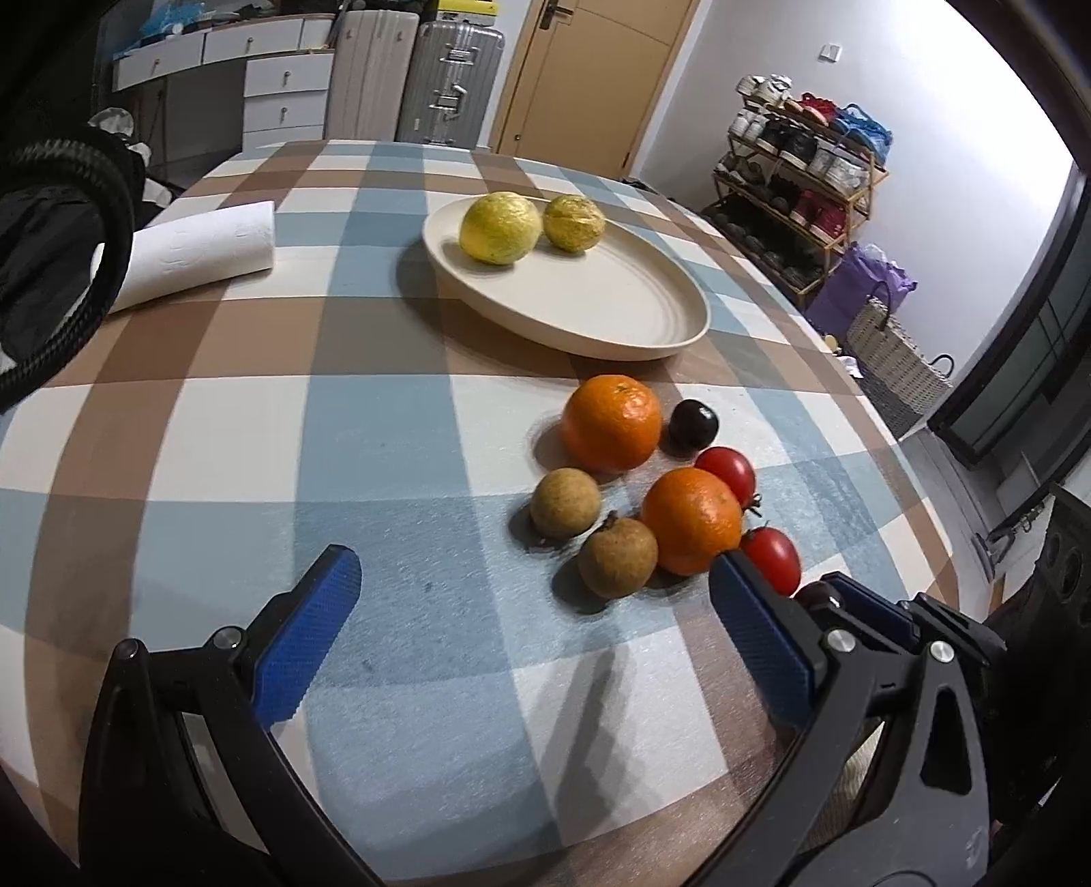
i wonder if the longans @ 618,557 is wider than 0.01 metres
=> Yes
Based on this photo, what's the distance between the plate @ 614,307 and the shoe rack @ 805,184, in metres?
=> About 1.661 metres
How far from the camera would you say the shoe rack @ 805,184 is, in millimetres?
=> About 1214 millimetres
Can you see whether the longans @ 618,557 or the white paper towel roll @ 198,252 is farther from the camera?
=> The white paper towel roll
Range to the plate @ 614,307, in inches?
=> About 10.7 inches
